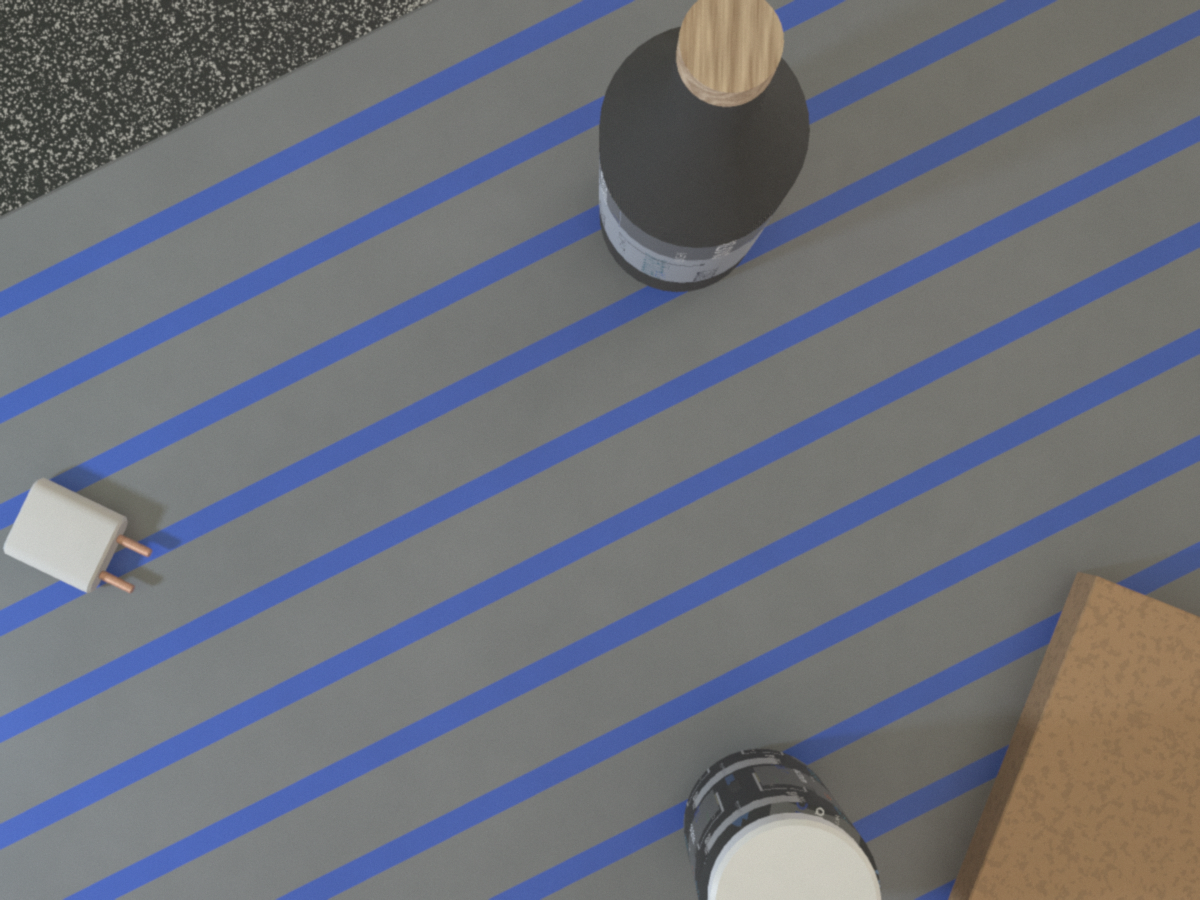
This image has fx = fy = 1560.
Which is farther away in this picture, the charger at pixel (x=69, y=537) or the surface at (x=57, y=48)?

Probably the surface at (x=57, y=48).

How far away does the bottle at pixel (x=699, y=145) sit from the point where this was shot (inches)?

About 20.1 inches from the camera.

How far off is the charger at pixel (x=69, y=537) from the surface at (x=1081, y=558) (inches)?

I'd say 18.9 inches.

